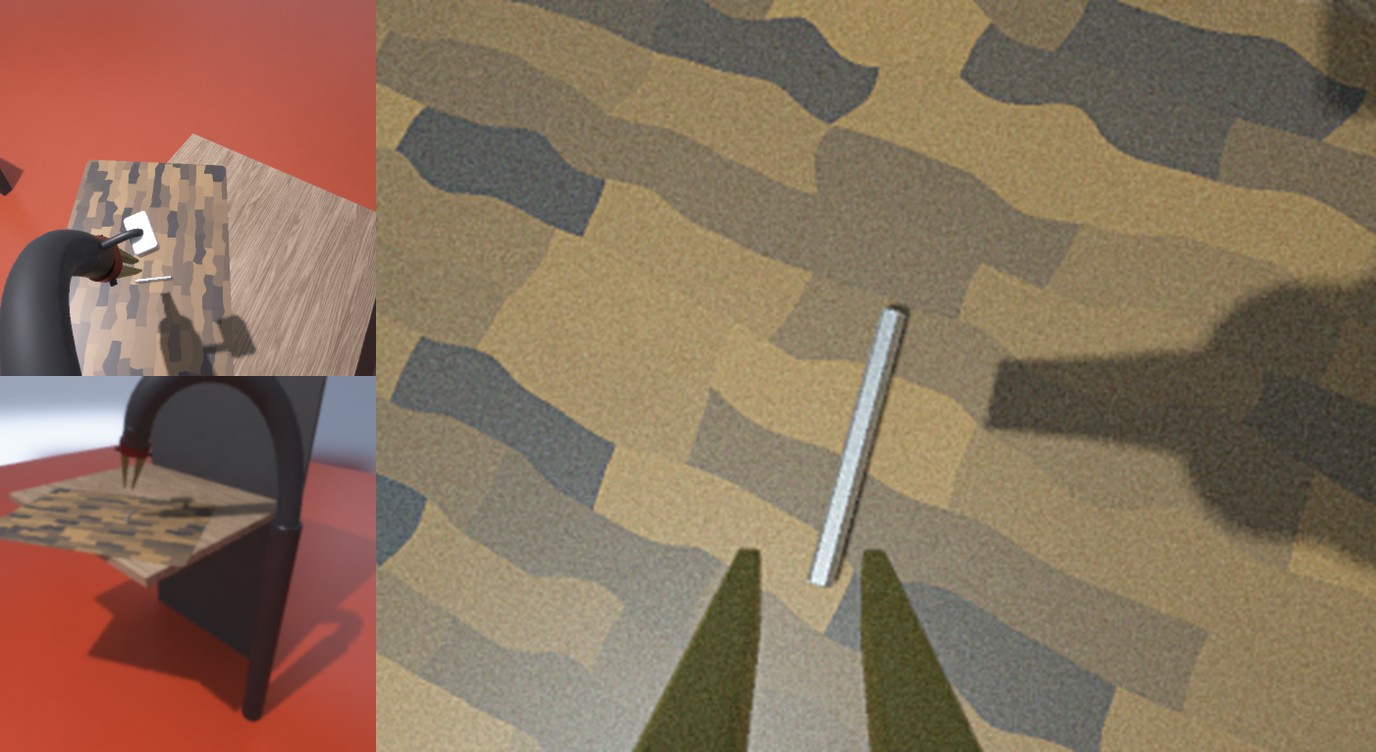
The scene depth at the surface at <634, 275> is 28.6 cm.
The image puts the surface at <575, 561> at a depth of 27.6 cm.
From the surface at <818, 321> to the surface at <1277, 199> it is 14.1 cm.
